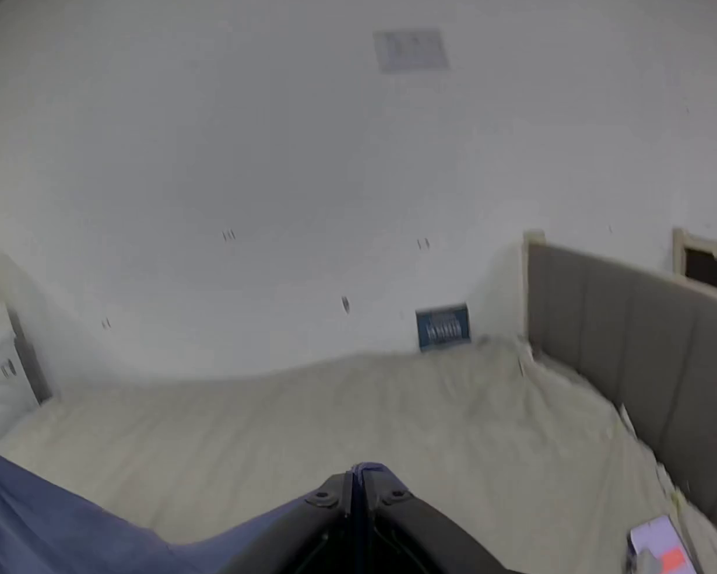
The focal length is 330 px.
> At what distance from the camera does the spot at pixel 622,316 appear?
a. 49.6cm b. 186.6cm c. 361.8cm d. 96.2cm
a.
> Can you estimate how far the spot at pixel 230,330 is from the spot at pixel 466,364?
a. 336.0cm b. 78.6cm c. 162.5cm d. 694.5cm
b.
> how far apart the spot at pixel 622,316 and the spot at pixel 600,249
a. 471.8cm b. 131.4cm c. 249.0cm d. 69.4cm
d.
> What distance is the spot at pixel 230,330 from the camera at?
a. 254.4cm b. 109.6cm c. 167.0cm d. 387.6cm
b.
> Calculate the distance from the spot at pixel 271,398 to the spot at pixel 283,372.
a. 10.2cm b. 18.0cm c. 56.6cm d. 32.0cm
b.
